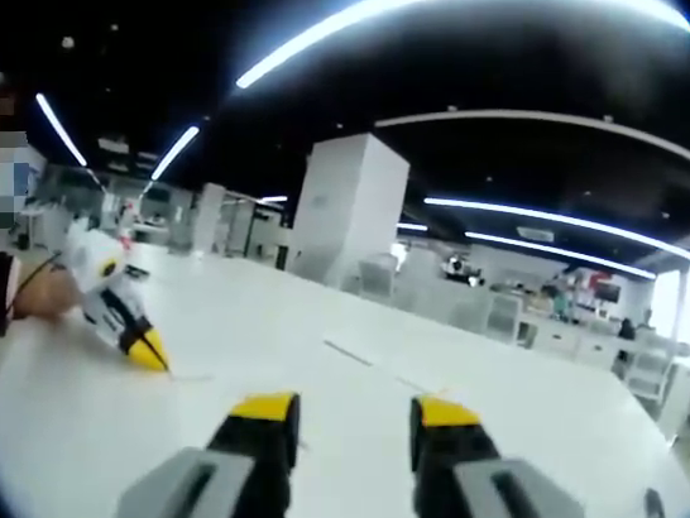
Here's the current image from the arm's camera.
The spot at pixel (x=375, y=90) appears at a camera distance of 229.7 cm.
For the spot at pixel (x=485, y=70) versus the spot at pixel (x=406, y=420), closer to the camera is the spot at pixel (x=406, y=420).
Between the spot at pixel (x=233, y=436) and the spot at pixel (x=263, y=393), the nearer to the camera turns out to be the spot at pixel (x=233, y=436).
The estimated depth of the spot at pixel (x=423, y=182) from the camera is 399.2 cm.
